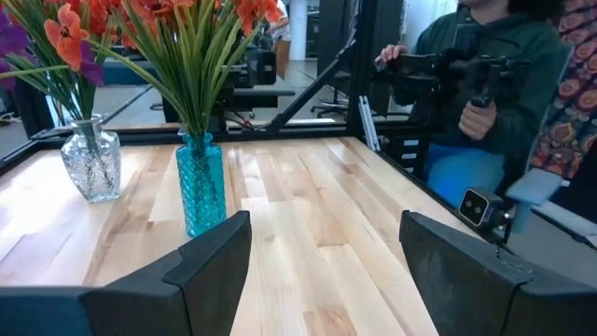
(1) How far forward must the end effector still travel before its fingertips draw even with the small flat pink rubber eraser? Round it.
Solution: not in frame
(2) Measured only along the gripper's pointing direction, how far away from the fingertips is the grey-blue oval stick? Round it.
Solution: not in view
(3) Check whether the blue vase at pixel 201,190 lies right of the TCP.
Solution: no
